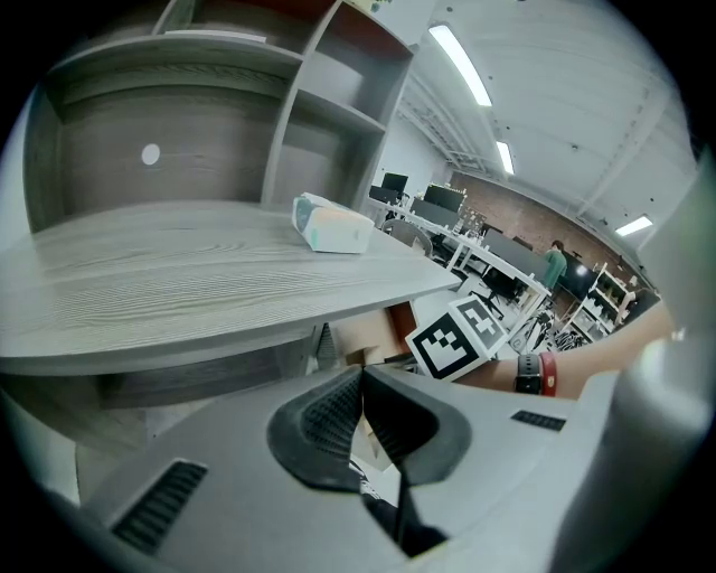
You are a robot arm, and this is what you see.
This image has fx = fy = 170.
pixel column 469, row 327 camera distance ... 14.3 cm
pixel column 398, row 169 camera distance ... 338.6 cm
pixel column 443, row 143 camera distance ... 312.6 cm
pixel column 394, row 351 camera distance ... 32.8 cm
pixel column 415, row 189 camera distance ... 397.3 cm
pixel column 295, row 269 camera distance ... 16.5 cm
